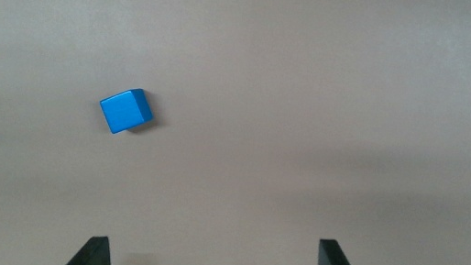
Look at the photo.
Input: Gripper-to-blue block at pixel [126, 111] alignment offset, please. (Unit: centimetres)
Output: left by 14.5 cm, up by 3.2 cm
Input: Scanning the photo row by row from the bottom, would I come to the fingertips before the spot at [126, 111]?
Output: yes
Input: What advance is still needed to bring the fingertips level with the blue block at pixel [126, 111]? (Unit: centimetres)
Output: approx. 33.4 cm
